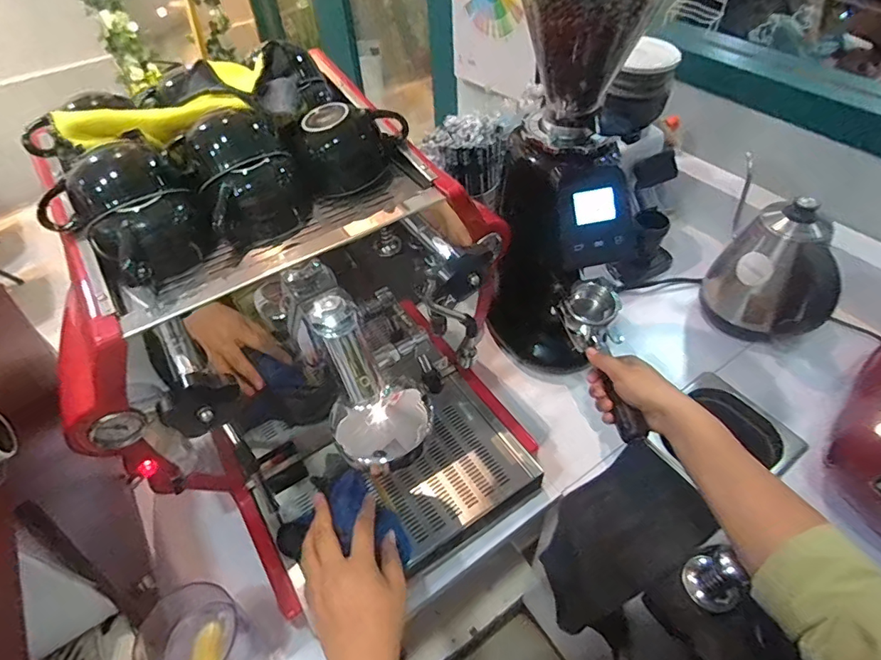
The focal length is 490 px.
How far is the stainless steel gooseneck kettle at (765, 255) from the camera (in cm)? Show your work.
Opposite edges: (807, 197), (751, 342)
True span ≈ 23.2 cm
Span in the image = √((807 - 751)² + (342 - 197)²) = 155 px
Depth = focal length · true span / span in the image = 490 · 23.2 / 155 = 73.3 cm
